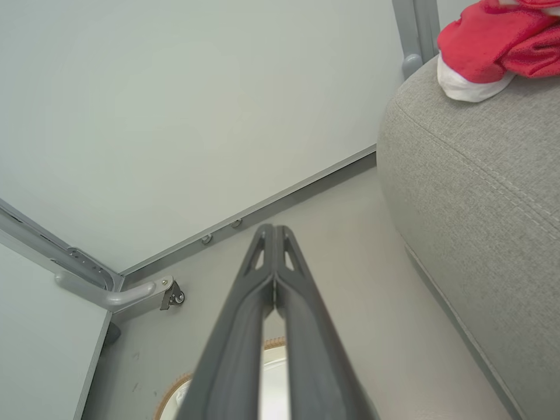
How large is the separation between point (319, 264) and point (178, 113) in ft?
1.463

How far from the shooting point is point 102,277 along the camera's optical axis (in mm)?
824

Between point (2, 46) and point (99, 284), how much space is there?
617mm

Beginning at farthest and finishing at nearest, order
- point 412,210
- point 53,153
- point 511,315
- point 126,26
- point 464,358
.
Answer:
point 53,153 → point 126,26 → point 464,358 → point 412,210 → point 511,315

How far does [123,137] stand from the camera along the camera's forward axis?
598 mm

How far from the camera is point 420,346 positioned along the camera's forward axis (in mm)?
452

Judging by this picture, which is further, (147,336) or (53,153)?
(147,336)

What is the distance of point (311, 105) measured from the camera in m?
0.620

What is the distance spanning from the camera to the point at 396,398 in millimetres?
422

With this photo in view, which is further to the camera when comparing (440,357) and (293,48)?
(293,48)

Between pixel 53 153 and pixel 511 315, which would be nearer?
pixel 511 315

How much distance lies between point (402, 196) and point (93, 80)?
57.9 centimetres

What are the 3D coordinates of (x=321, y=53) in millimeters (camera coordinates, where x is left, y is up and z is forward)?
(-80, 305, 557)

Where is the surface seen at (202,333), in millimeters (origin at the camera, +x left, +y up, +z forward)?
(184, -294, 668)

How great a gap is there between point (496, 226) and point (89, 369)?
827 mm

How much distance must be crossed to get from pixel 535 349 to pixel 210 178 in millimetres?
630

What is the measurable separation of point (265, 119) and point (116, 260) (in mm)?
609

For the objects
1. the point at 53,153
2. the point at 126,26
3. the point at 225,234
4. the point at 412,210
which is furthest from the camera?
the point at 225,234

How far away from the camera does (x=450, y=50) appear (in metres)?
0.252

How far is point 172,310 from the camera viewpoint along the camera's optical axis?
76.8 centimetres

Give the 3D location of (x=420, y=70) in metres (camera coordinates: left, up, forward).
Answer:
(-0.172, 0.171, 0.353)

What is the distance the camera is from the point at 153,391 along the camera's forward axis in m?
0.626

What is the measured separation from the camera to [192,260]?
0.869 meters
